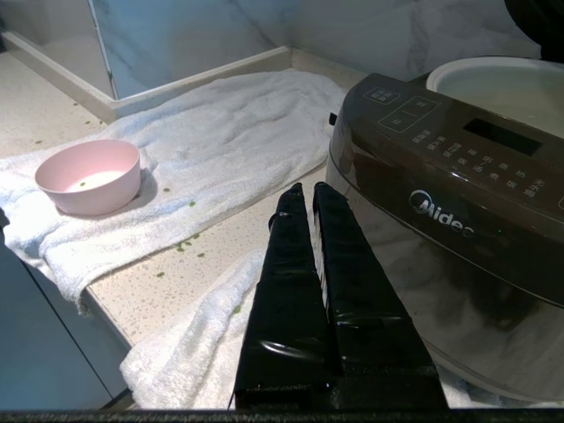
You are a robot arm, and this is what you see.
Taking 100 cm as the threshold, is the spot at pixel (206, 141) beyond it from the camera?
no
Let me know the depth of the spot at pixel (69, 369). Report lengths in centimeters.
I'd say 82.1 cm.
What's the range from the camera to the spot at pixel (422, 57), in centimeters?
63.5 cm.
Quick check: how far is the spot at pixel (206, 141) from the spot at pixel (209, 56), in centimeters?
Estimated: 19.9 cm.
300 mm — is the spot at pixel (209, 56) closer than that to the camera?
no
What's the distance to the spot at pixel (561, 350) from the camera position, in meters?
About 0.213 m from the camera.
